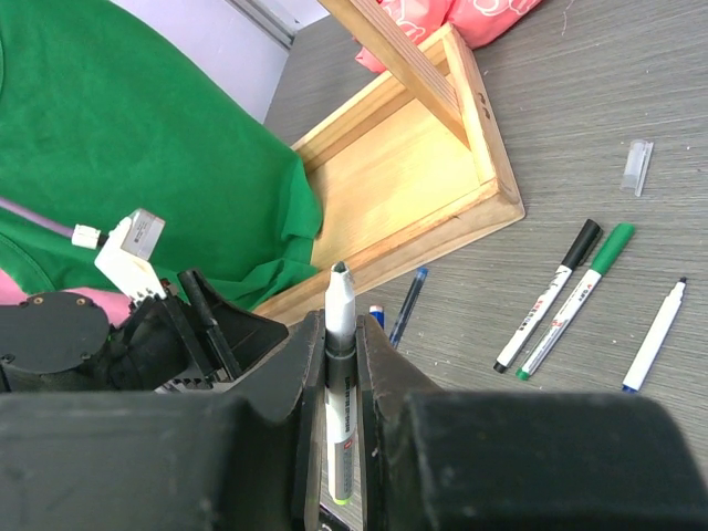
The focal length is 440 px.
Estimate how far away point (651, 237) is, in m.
0.314
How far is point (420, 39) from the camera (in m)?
0.479
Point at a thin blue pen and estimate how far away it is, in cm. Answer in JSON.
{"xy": [416, 287], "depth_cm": 44.0}
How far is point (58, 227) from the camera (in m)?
0.376
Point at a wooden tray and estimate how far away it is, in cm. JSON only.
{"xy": [406, 194], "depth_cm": 49.1}
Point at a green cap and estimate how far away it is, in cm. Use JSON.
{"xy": [623, 232], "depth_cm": 31.9}
